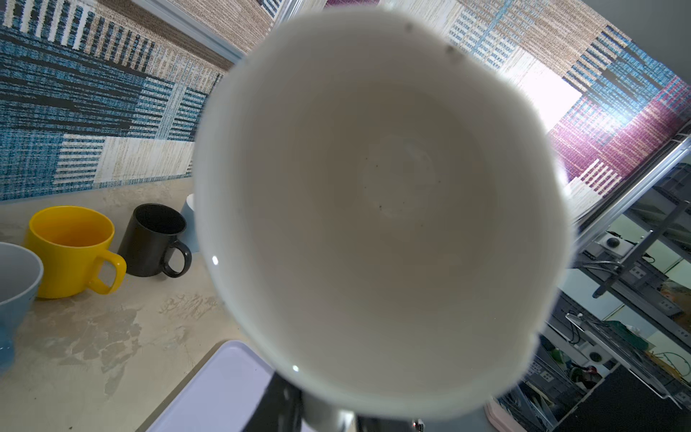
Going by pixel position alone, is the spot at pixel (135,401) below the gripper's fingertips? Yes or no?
Yes
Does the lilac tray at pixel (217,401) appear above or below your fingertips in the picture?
Below
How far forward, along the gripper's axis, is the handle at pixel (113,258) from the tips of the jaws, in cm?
Approximately 20.8 cm
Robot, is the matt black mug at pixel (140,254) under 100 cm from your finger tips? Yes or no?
Yes
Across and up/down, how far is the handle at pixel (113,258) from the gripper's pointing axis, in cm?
30.4 cm left, 12.0 cm down
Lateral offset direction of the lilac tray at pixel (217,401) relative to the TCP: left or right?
Left
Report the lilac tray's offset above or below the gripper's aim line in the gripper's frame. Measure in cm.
30.5 cm down
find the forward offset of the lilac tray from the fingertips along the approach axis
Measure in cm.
Approximately 13.4 cm
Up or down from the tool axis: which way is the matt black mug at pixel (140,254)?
Down
